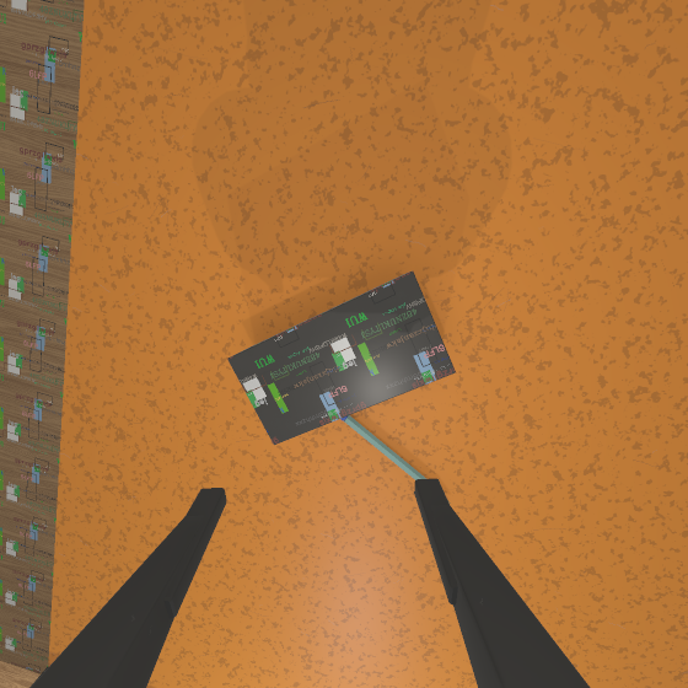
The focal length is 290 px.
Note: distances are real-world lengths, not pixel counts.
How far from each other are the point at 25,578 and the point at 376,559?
1.912m

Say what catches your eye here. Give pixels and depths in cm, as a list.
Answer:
- pencil [382,447]: 28.2 cm
- box [344,360]: 21.8 cm

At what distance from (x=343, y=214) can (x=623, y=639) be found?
51.5cm

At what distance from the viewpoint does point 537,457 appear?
27.7 cm

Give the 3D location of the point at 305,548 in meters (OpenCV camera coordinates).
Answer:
(-0.043, 0.226, 0.323)

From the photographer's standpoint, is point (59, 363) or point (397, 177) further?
point (59, 363)

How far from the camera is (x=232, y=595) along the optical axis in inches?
13.61

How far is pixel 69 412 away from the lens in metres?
0.318

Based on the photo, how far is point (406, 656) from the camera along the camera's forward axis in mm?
338

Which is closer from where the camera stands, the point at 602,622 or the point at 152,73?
the point at 152,73

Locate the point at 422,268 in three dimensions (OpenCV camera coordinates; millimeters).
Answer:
(68, -66, 254)

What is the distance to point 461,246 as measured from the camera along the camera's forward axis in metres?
0.247

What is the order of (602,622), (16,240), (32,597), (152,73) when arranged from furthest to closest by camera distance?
(32,597) → (16,240) → (602,622) → (152,73)

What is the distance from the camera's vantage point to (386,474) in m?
0.296

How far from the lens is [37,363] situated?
3.509ft

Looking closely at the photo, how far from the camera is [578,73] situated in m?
0.217

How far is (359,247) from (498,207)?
11.7 centimetres

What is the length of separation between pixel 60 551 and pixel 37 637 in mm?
1833
